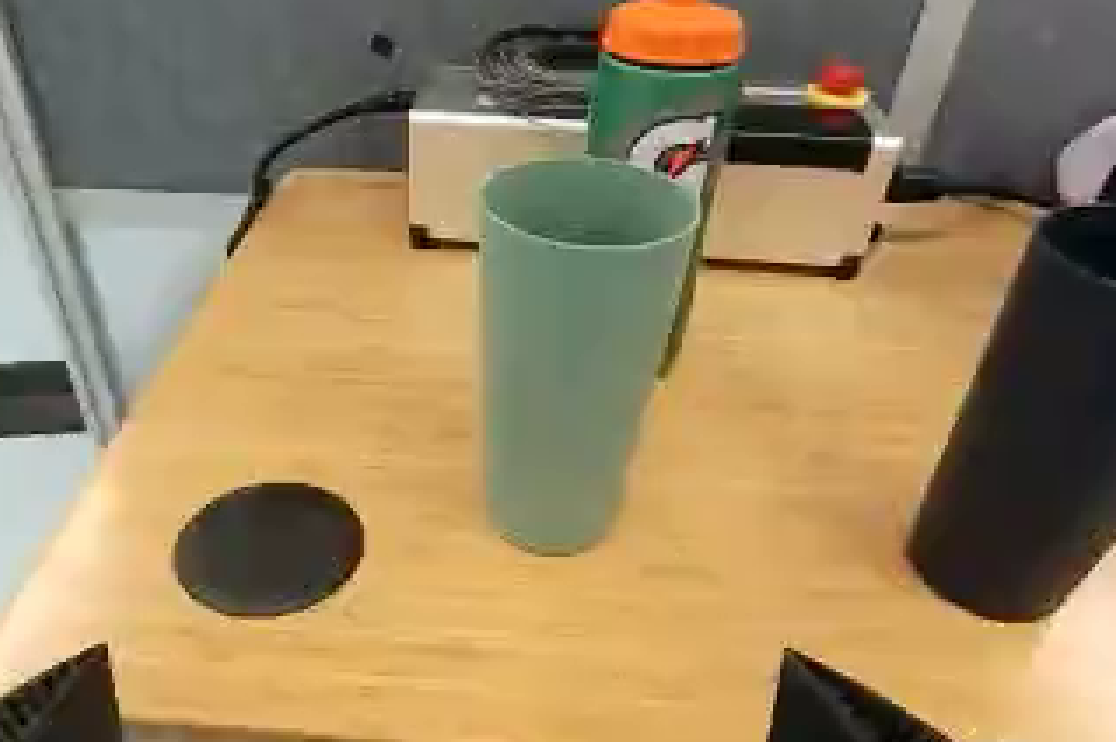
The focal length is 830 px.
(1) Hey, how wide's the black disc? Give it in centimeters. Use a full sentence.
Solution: The width of the black disc is 9.2 cm.
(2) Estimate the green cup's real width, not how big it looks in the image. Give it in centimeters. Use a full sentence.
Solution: Edge to edge, the green cup spans 7.2 cm.
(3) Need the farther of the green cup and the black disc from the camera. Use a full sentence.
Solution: Looking at the green cup and the black disc, the one further back is the black disc.
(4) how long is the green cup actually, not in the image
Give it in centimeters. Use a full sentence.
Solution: The estimate for the length of the green cup is 17.8 cm.
